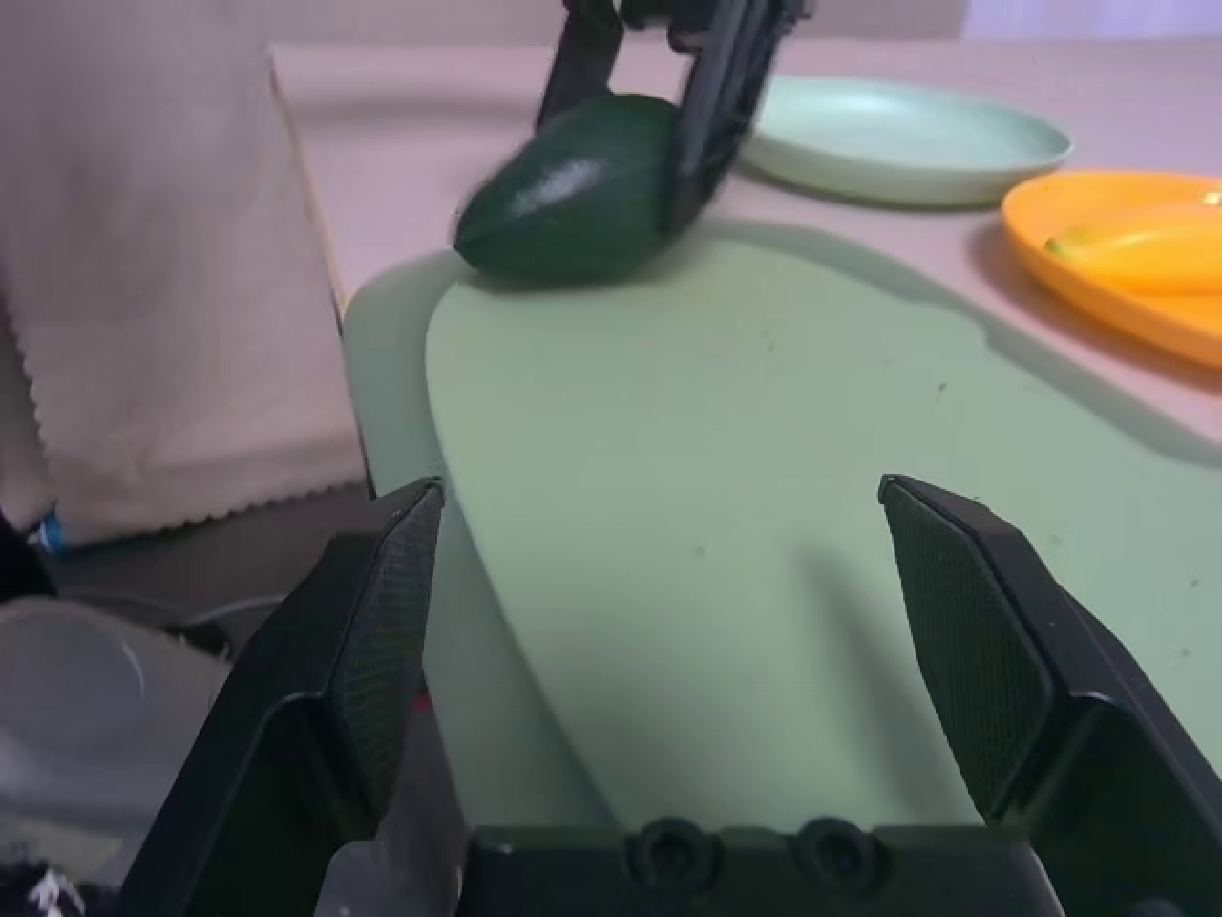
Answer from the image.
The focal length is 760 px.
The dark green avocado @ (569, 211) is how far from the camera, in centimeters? 24.5 cm
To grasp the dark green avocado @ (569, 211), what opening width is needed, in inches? 2.4 in
